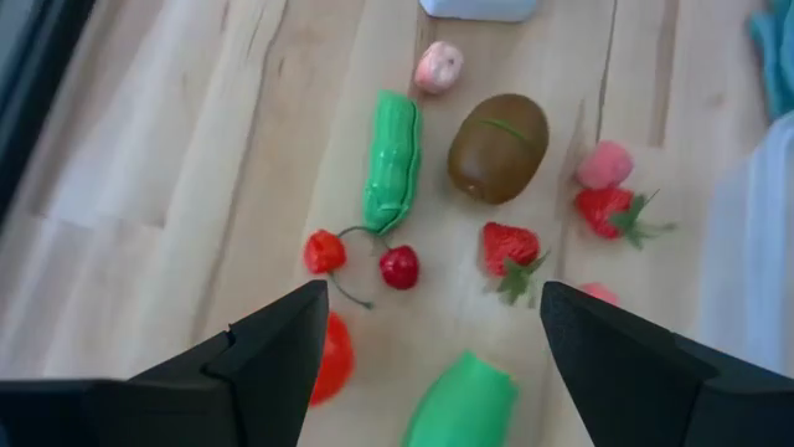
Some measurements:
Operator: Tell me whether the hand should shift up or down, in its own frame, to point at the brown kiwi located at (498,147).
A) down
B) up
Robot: B
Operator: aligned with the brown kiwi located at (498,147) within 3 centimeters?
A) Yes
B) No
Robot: B
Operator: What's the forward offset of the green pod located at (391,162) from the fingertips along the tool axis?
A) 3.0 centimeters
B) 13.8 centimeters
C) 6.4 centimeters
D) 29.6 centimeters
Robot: B
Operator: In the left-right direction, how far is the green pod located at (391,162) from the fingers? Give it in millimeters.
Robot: Left 16 millimeters
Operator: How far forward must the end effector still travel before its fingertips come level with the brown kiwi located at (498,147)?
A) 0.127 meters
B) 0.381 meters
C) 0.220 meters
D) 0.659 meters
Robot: A
